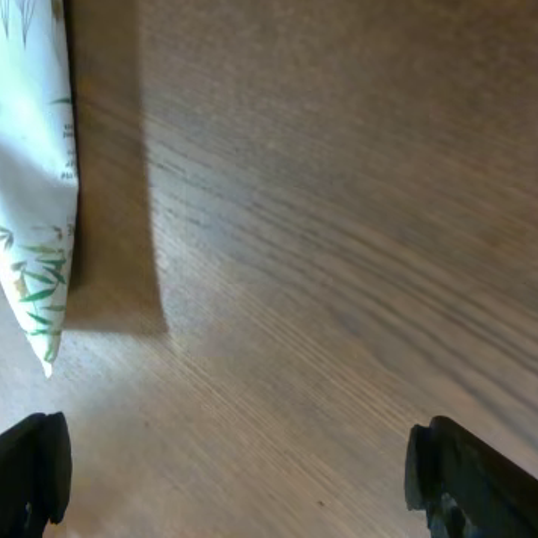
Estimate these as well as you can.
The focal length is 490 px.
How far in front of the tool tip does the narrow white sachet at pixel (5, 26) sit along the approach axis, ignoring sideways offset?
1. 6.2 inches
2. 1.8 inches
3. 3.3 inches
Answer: 1
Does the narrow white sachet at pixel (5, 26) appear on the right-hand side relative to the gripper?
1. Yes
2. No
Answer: 2
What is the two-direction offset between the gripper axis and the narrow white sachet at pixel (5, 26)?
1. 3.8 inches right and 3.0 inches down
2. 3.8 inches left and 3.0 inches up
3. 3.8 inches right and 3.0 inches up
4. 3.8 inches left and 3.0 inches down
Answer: 2
